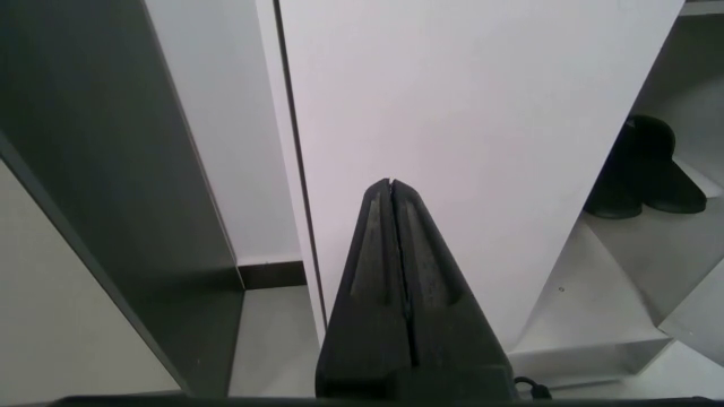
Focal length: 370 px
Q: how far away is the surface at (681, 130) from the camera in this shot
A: ~52.8 cm
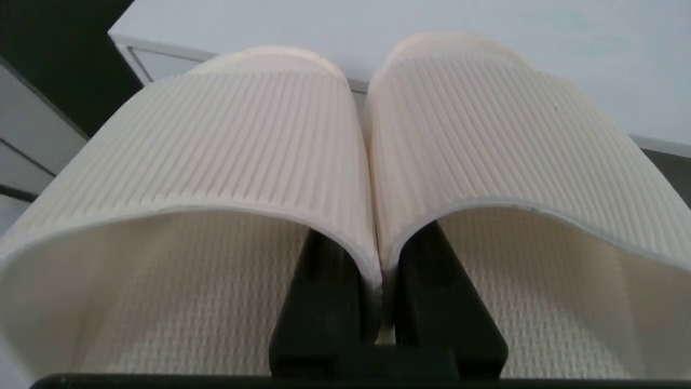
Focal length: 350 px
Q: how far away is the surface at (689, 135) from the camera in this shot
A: ~27.5 cm
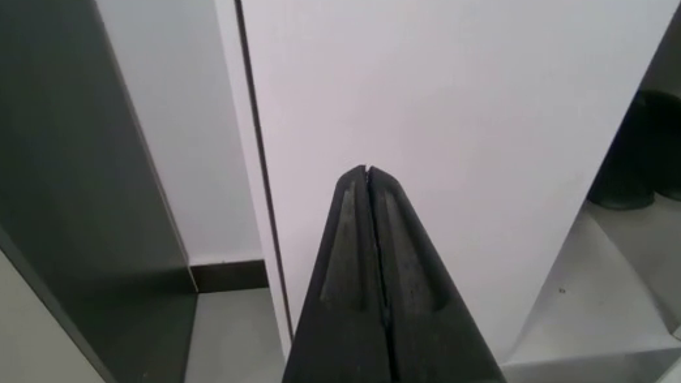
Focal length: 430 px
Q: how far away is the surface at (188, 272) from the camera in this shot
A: ~76.5 cm
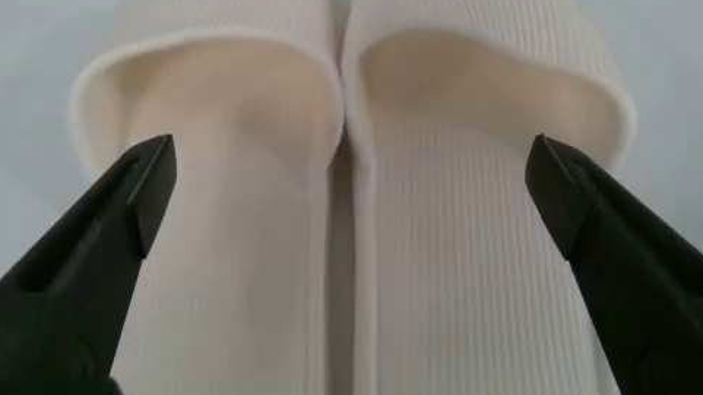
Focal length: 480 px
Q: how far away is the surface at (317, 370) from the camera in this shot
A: ~22.0 cm
